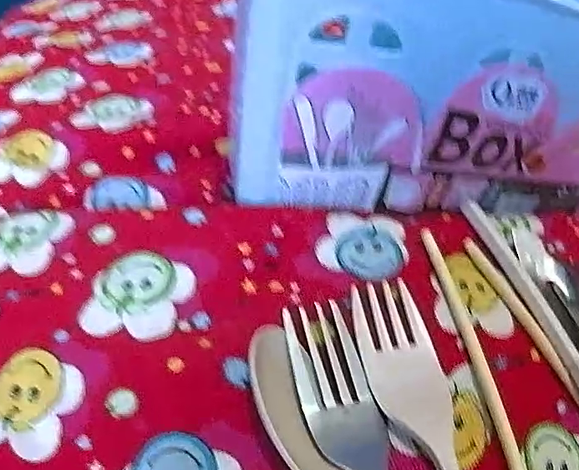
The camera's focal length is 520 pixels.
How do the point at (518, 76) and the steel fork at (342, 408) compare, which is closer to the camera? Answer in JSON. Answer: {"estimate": "steel fork at (342, 408)"}
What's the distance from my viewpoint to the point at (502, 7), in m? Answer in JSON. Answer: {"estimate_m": 0.156}
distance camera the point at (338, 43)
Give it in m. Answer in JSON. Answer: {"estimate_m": 0.165}
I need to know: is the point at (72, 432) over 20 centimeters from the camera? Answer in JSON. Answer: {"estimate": false}
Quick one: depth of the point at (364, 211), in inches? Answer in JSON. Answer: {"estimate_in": 8.5}
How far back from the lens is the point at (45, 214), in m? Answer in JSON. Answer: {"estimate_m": 0.197}
